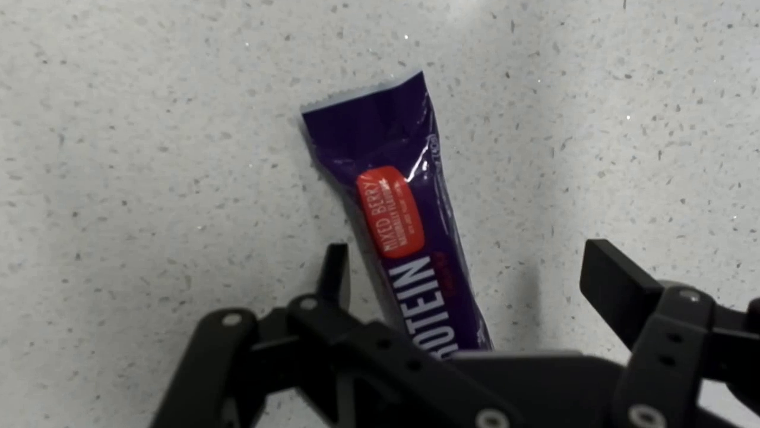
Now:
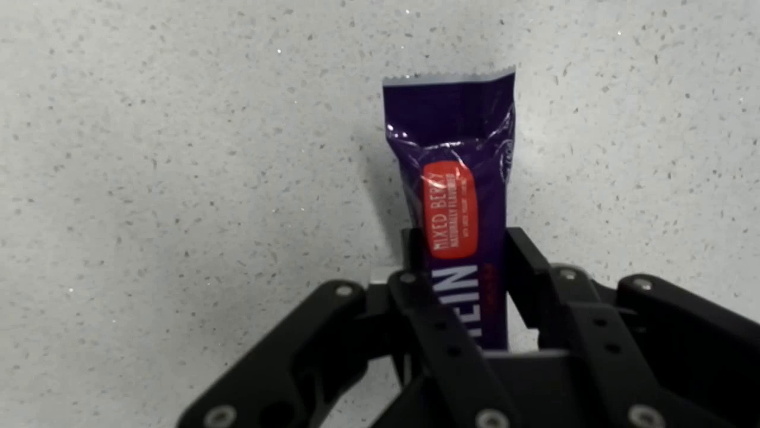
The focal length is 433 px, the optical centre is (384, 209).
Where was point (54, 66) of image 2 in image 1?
out of view
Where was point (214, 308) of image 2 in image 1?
[99, 328]
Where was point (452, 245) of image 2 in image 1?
moved
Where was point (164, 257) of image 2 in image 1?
[48, 254]
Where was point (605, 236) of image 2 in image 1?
[567, 331]
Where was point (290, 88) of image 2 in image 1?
[251, 90]
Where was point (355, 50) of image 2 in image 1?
[337, 65]
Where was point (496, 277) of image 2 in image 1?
moved
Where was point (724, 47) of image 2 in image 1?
[726, 159]
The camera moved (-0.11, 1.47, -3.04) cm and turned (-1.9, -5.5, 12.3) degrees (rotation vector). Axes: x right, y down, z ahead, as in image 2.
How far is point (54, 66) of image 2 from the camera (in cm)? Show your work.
Match in image 1: out of view, so can't triangulate
Estimated depth ≈ 19.5 cm
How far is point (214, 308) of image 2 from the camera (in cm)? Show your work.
Match in image 1: (99, 328)
Lens distortion: small
Corrected for the turn = (99, 328) rotated by (1.9, 5.5, -12.3) degrees = (185, 357)
Parallax in y = 357 - 308 = 49 px
Pixels from centre = 357 - 209 = 148 px
Depth = (focal length × move down - pixels from centre × move ahead) / parallax = (433 × 1.47 - 148 × (-3.04)) / 49 = (636.51 - (-449.92)) / 49 = 1086.43 / 49 = 22.2 cm
